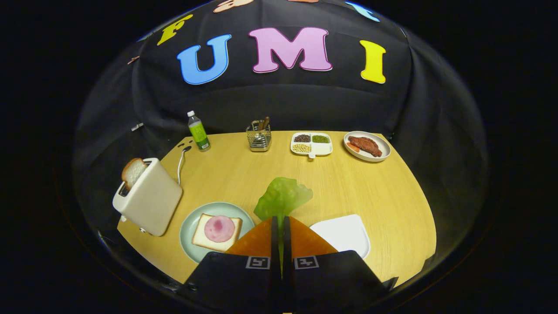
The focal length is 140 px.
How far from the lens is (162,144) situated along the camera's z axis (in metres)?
0.796

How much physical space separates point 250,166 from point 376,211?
0.431m

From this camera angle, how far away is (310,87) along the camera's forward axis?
583 millimetres

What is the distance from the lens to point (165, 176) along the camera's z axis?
12.17 inches

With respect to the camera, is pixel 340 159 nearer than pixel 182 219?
No

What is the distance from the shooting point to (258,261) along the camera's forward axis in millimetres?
62

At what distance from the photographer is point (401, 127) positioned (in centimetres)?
67.7

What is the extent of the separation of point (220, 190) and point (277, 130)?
1.615 feet

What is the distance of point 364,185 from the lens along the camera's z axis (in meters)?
0.368

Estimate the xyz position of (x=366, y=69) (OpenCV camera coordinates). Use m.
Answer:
(0.423, -0.539, 0.475)

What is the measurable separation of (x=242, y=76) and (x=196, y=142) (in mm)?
422

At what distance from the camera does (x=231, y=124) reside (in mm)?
743

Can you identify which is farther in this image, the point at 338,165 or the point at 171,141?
the point at 171,141

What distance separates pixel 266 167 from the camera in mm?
484

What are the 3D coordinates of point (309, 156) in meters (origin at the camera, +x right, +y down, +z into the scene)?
(0.088, -0.025, 0.481)

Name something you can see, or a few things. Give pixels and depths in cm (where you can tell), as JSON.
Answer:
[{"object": "leafy greens", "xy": [283, 197]}, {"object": "divided dish", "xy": [312, 145], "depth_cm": 53.5}, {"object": "bottle", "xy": [199, 132], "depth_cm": 55.0}, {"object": "wire caddy", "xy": [259, 137]}, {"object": "plate", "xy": [190, 226], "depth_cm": 27.3}, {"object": "white tray", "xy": [344, 233], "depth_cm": 25.4}]

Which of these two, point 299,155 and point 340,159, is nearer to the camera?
point 340,159

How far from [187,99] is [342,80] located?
85.7cm
